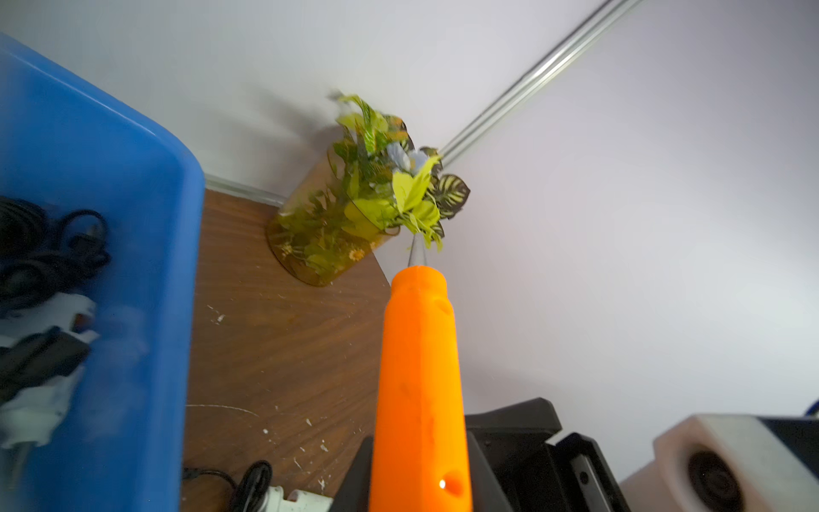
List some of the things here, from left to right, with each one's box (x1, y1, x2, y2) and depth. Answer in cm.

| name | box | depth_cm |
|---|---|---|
| blue plastic bin | [0, 34, 204, 512] | 24.3 |
| amber glass vase | [266, 150, 399, 286] | 44.6 |
| green leafy plant | [268, 95, 470, 284] | 38.6 |

